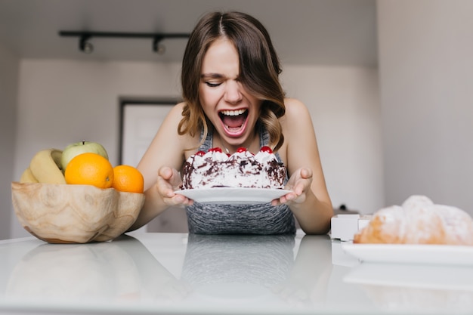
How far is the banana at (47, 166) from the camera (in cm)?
90.4
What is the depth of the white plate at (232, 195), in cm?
84.5
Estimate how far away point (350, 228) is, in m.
0.924
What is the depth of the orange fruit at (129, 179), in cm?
91.9
